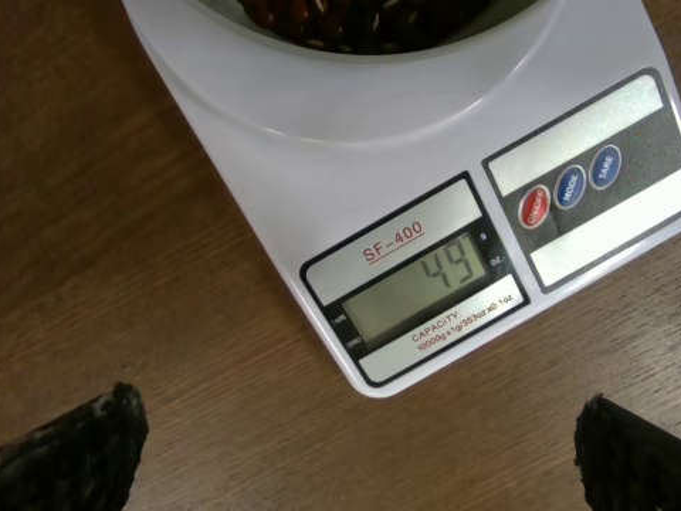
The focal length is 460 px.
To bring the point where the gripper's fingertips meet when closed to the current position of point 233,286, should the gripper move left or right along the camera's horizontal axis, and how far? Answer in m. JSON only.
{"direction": "left", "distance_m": 0.047}

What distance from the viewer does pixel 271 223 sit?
158 millimetres

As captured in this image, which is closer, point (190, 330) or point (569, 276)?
point (569, 276)

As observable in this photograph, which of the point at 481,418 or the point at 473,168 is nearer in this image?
the point at 473,168

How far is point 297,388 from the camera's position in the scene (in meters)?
0.19

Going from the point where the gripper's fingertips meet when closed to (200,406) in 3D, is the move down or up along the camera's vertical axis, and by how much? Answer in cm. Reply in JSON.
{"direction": "down", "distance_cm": 2.8}

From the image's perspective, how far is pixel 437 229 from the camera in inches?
6.32

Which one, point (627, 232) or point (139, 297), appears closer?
point (627, 232)

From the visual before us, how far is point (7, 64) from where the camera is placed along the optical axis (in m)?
0.18

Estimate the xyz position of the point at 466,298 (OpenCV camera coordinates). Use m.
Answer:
(0.046, 0.016, 0.167)

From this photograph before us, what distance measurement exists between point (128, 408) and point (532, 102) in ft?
0.48

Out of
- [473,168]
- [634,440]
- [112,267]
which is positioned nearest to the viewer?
[634,440]

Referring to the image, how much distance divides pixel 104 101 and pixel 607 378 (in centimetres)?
23.1

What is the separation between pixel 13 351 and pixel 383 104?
173mm

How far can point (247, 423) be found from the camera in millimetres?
192

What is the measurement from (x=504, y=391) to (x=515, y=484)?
43 mm

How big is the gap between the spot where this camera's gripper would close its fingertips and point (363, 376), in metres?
0.08

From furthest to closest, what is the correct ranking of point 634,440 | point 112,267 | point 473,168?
point 112,267, point 473,168, point 634,440

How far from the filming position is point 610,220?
0.534 ft

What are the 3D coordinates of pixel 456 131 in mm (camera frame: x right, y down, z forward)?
(39, -42, 154)

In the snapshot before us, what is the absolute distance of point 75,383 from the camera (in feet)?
0.63

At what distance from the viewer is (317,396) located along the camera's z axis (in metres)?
0.19

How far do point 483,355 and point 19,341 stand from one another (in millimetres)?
187

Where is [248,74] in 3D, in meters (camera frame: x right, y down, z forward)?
(-0.027, -0.054, 0.140)

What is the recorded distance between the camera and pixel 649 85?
15.2 cm

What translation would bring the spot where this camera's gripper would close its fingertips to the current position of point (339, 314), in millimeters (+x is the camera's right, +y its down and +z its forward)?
(-5, -13, 70)
